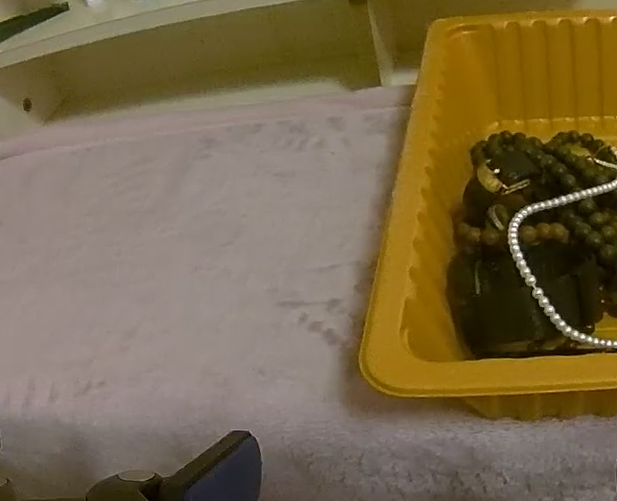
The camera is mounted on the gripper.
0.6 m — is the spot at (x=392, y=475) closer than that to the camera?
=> yes
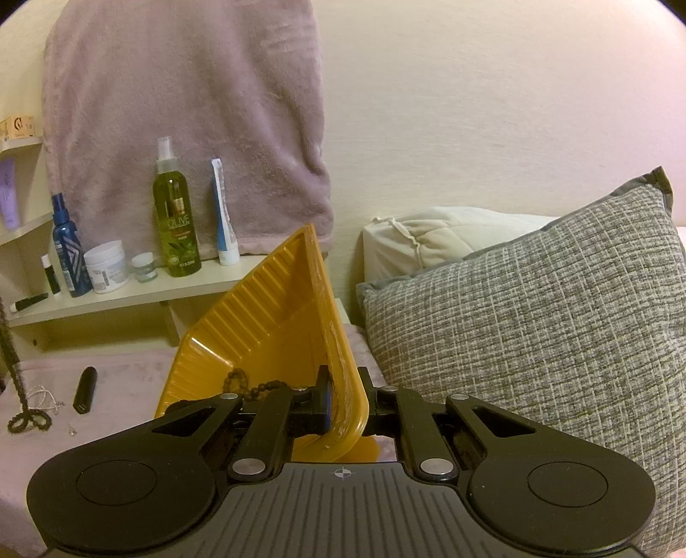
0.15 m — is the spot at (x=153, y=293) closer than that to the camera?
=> no
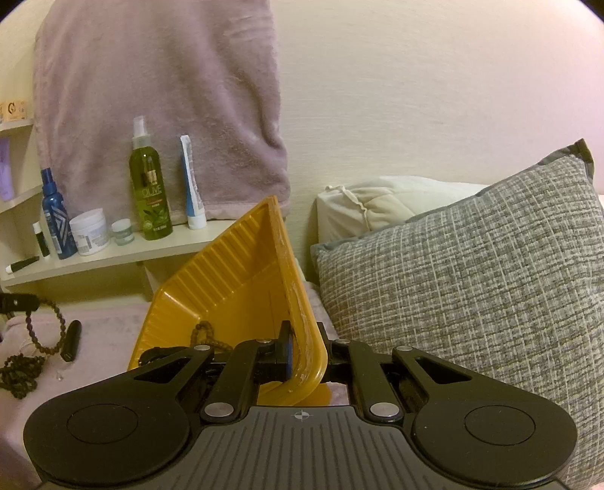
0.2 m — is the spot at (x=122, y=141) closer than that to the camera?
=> no
